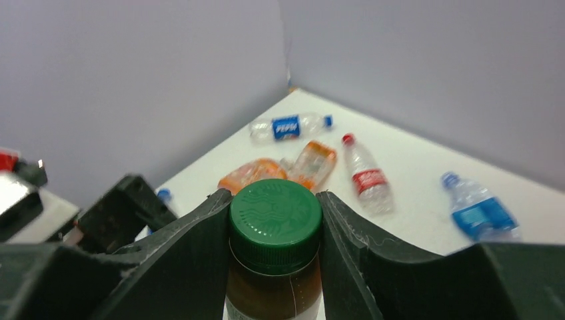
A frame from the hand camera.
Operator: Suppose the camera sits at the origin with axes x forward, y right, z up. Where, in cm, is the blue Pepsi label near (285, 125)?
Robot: (80.1, 1.4, 9.5)
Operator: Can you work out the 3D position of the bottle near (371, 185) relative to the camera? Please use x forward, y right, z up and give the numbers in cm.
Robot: (61.8, 19.4, -5.4)
